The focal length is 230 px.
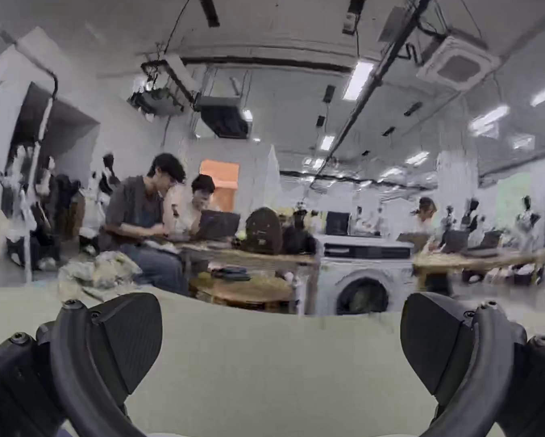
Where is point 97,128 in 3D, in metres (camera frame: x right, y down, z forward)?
(-3.565, -1.665, 3.514)

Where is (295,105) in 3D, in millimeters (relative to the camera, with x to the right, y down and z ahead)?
(740, -3653, 6825)

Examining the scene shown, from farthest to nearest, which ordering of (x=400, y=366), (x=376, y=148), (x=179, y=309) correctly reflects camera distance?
(x=376, y=148)
(x=179, y=309)
(x=400, y=366)

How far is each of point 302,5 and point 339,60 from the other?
156.5 centimetres

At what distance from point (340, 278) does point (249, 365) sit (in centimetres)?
86.6

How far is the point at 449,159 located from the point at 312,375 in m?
7.043

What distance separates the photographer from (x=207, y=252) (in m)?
1.282

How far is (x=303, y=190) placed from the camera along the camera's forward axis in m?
7.766

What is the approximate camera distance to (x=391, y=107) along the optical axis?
621.9 centimetres

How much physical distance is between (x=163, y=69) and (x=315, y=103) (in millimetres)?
4690

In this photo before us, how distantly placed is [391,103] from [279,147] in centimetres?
408.6

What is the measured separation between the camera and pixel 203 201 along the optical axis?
6.644 ft

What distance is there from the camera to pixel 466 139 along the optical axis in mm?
4914

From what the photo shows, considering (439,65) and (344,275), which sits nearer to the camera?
(344,275)

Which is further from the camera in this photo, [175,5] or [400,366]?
[175,5]

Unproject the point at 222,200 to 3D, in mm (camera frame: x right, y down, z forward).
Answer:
(-1379, -463, 6200)

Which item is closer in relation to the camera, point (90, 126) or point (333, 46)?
point (90, 126)

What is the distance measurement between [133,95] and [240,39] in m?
2.987

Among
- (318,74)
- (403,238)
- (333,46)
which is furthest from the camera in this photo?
(318,74)

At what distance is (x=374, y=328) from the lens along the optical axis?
723mm

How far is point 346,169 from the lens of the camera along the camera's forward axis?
7.926 meters

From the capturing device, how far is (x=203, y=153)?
609.6 centimetres

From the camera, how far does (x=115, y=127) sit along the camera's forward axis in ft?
12.994
